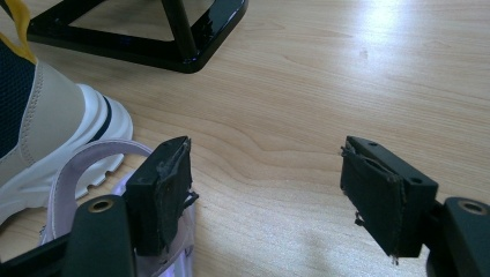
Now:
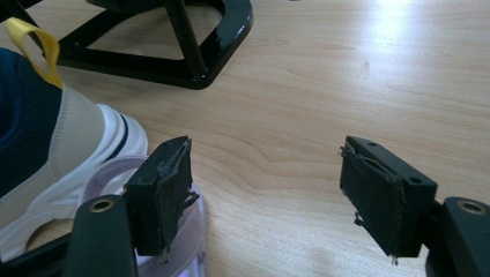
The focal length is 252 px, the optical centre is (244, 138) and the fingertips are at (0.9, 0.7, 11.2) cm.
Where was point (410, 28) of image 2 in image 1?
[410, 17]
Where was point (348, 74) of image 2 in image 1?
[346, 62]
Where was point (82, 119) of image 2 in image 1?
[59, 98]
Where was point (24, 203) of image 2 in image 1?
out of view
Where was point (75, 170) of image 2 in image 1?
[51, 154]
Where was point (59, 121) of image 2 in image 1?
[31, 100]
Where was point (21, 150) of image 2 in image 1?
out of view
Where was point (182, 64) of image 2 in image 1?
[171, 45]
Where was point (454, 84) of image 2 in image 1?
[453, 76]
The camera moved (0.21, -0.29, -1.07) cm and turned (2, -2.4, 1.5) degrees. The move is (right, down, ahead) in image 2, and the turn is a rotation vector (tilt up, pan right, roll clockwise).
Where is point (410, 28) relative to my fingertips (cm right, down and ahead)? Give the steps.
In image 1: (410, 17)
Lens distortion: small
Without the rotation = (410, 17) rotated by (-2, 2.4, -1.5) degrees = (419, 20)
Shift in x = 419 − 410 = 9 px, too small to triangulate
Estimated depth ≈ 27.1 cm
Right of the camera ≈ 18.1 cm
Down from the camera ≈ -12.0 cm
From the fingertips = (right, down, depth) − fingertips = (18.1, -12.0, 27.1) − (0.9, 0.7, 11.2) = (17.2, -12.7, 15.9) cm
Between the fingers? no
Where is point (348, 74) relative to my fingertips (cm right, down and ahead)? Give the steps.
In image 1: (346, 62)
Lens distortion: small
Without the rotation = (346, 62) rotated by (-2, 2.4, -1.5) degrees = (355, 67)
Shift in x = 355 − 348 = 7 px, too small to triangulate
Estimated depth ≈ 23.9 cm
Right of the camera = (x − centre x) × depth ÷ focal length = (348 − 244) × 23.9 ÷ 252 = 9.9 cm
Down from the camera = (y − centre y) × depth ÷ focal length = (74 − 138) × 23.9 ÷ 252 = -6.1 cm
From the fingertips = (right, down, depth) − fingertips = (9.9, -6.1, 23.9) − (0.9, 0.7, 11.2) = (9.0, -6.8, 12.7) cm
Between the fingers? no
